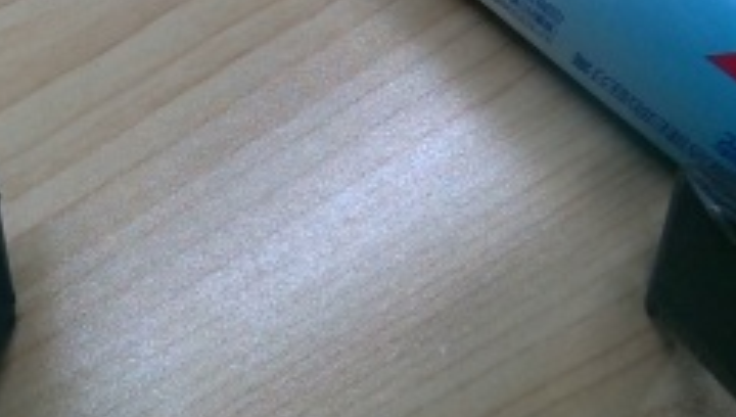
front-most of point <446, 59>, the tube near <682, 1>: tube near <682, 1>
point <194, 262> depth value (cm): 10.0
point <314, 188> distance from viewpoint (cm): 10.7
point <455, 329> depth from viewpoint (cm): 10.2
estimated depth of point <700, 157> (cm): 10.0
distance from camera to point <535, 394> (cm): 10.0
